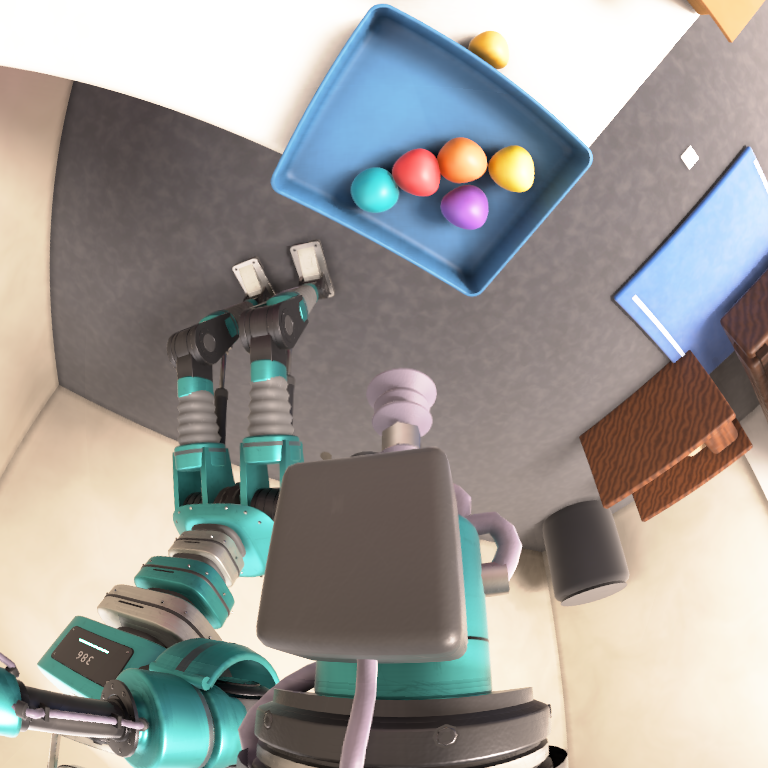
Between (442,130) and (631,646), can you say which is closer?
(442,130)

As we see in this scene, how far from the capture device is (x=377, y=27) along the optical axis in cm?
17.5

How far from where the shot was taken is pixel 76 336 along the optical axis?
128.8 centimetres

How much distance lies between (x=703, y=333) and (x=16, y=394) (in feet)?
9.531

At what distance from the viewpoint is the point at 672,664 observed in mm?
1337

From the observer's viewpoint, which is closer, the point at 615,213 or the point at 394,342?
the point at 615,213

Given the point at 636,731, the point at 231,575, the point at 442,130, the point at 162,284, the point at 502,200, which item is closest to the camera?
the point at 442,130

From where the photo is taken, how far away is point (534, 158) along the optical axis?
0.237 meters

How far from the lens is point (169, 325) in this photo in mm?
1263

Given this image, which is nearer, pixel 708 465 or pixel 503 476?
pixel 708 465

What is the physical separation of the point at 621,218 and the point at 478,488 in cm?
150.5

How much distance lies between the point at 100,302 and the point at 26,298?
32.6 centimetres

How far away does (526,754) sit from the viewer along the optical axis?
0.130 feet

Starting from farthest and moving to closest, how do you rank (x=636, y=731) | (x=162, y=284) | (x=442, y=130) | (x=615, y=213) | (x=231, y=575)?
(x=636, y=731) → (x=162, y=284) → (x=615, y=213) → (x=231, y=575) → (x=442, y=130)

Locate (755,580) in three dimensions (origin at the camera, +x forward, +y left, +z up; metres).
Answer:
(1.159, -2.027, -1.072)

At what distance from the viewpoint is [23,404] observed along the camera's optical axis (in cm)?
117.0

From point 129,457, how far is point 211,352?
1.223 meters

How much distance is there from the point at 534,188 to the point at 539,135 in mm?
44

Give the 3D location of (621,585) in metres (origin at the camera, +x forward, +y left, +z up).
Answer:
(1.757, -1.428, -1.212)

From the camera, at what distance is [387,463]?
0.065 metres

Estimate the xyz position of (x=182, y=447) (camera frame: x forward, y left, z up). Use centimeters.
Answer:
(69.5, 41.0, -12.9)

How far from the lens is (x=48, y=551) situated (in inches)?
41.15

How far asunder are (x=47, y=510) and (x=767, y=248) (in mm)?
3169
